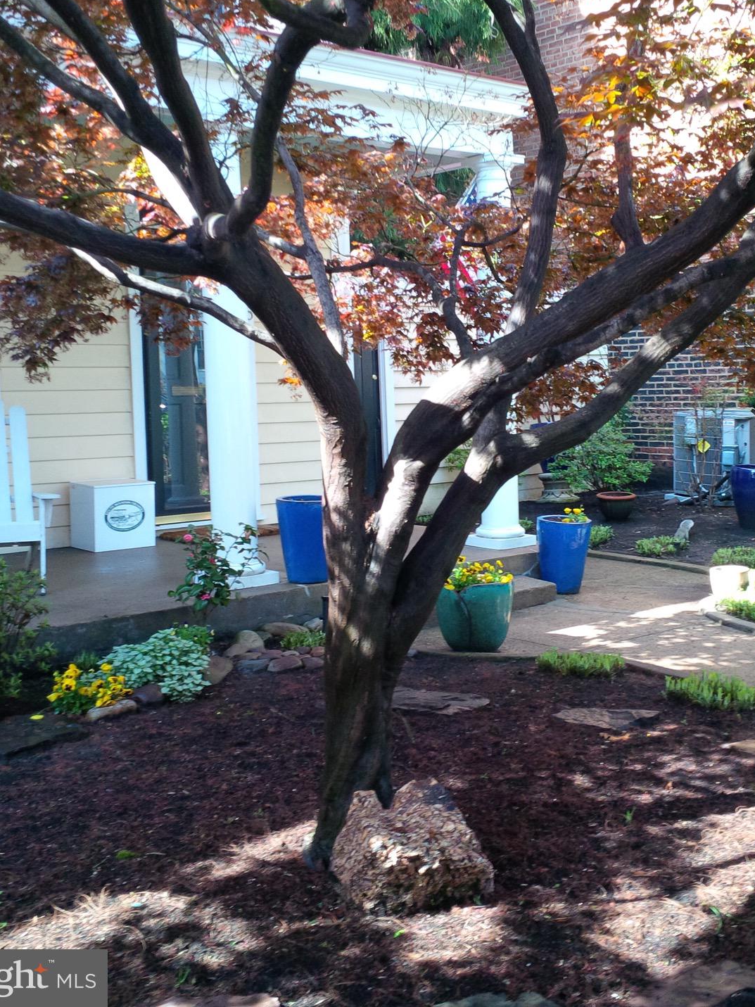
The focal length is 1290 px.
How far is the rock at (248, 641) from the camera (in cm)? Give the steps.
Endpoints: (227, 650), (264, 642)
True size ≈ 18.1 cm
Size in pixels = √((264 - 227)² + (650 - 642)²) = 38 px
Distance = focal length × true size / size in pixels = 1290 × 18.1 / 38 = 614.4 cm
